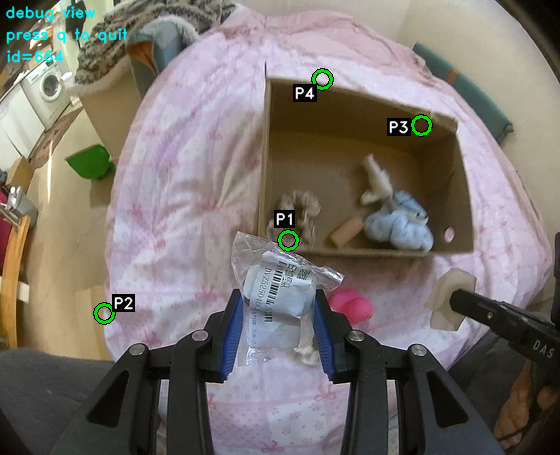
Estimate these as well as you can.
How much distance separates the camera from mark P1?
272 millimetres
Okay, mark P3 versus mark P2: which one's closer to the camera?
mark P2
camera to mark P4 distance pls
497 millimetres
